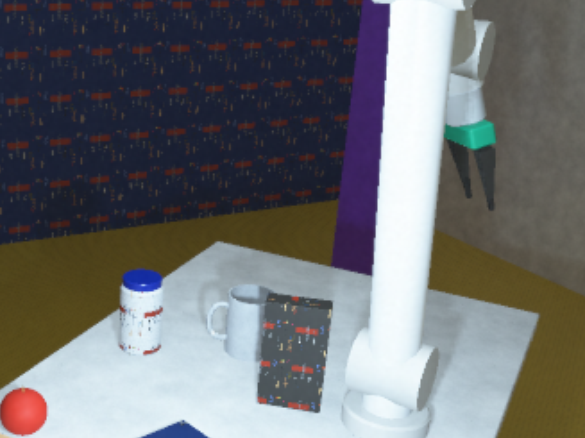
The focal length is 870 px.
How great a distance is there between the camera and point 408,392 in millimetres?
1299

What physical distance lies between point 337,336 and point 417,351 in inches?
14.31

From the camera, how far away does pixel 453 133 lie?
162.7cm

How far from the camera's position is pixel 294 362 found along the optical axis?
137.1 centimetres

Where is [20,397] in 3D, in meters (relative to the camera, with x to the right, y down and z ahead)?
(-0.389, 0.259, 1.211)

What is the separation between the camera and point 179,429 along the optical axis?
1.28 metres

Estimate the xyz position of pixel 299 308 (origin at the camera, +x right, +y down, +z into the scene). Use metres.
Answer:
(0.010, 0.136, 1.342)

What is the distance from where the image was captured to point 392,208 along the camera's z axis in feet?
3.90

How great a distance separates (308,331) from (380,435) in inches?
7.16

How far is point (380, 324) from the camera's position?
4.211 feet

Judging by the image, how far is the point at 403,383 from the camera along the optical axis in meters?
1.30

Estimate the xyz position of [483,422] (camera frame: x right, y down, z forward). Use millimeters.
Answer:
(292, 319, 1431)

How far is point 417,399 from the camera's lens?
51.26 inches

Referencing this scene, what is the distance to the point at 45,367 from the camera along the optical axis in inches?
56.15
